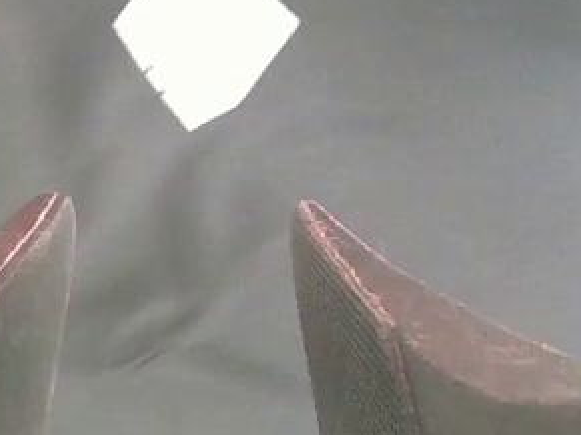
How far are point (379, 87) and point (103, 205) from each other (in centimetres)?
12.2

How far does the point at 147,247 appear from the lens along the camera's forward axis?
298mm

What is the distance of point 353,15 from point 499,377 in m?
0.25

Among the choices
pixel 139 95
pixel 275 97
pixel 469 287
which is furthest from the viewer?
pixel 469 287

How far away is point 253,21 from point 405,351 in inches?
8.67

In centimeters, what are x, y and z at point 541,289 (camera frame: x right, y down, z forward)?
(12.2, 3.4, 41.2)

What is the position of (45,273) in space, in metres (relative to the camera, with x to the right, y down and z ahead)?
(-0.039, 0.009, 0.124)

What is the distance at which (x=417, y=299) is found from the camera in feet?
0.33

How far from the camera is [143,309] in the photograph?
0.31 m

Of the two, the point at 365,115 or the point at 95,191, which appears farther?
the point at 365,115

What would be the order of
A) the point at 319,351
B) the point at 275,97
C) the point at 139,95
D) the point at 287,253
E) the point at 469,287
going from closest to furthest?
1. the point at 319,351
2. the point at 139,95
3. the point at 275,97
4. the point at 287,253
5. the point at 469,287

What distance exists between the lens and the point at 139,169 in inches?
11.24

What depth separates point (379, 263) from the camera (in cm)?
11.3

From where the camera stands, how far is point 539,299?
41.4 cm

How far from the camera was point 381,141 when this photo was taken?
33.3 cm

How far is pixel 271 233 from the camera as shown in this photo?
0.32 m

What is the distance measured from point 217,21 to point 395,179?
11.0cm

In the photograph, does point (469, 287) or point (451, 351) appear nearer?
point (451, 351)

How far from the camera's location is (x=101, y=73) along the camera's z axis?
0.869 feet

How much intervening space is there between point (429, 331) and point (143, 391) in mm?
250

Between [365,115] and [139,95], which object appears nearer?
[139,95]

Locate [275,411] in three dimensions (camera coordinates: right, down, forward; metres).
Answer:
(-0.008, 0.084, 0.359)

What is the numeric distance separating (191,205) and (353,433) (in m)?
0.21
